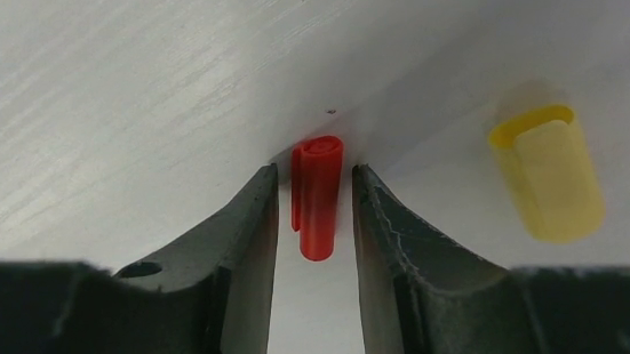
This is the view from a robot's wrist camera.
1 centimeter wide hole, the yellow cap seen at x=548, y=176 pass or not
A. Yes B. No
B. No
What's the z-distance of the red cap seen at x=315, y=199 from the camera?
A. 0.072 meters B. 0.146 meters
B. 0.146 meters
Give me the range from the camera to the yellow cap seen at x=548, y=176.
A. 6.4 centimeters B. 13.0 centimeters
B. 13.0 centimeters
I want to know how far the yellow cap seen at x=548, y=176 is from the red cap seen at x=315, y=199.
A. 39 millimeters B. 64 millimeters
B. 64 millimeters
